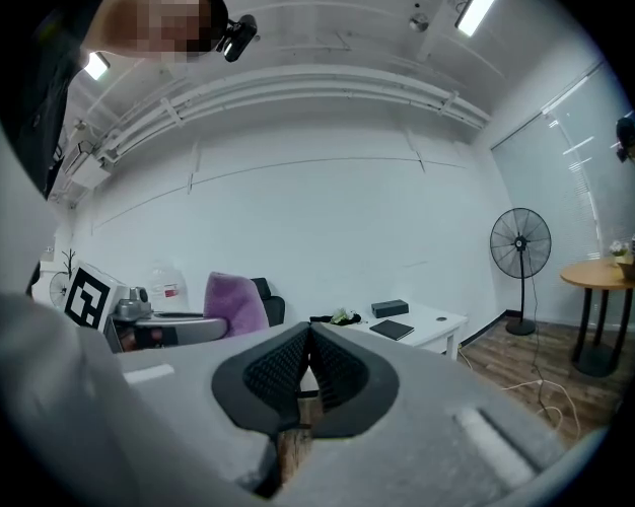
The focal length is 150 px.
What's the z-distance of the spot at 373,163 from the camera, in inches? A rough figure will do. Roughly 50 in
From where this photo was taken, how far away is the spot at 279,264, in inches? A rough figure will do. Roughly 47 in
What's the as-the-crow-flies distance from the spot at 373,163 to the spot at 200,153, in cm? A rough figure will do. Roughly 178 cm
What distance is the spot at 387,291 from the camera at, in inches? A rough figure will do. Roughly 48 in
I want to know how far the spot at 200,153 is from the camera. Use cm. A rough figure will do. Roughly 119 cm
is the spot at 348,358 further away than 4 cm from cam Yes
